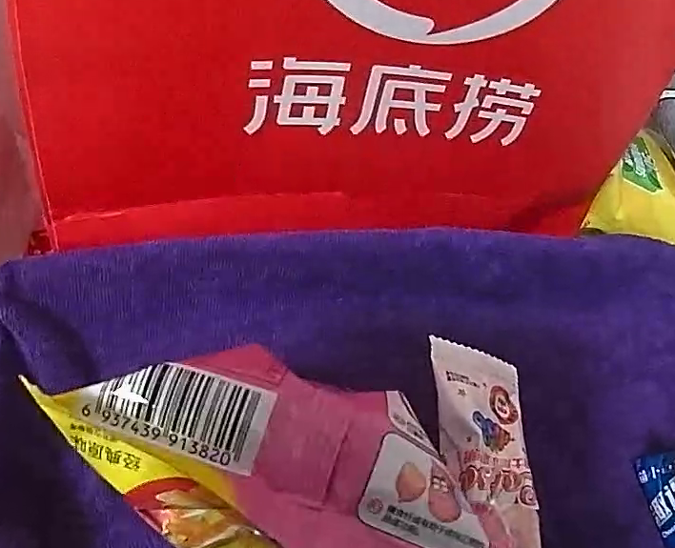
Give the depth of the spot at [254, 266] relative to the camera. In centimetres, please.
20 centimetres
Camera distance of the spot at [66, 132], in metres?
0.16 metres
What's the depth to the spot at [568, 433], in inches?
8 inches
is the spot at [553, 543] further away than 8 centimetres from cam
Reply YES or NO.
YES
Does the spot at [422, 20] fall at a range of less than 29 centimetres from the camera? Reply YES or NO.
YES
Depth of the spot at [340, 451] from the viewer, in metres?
0.11 metres
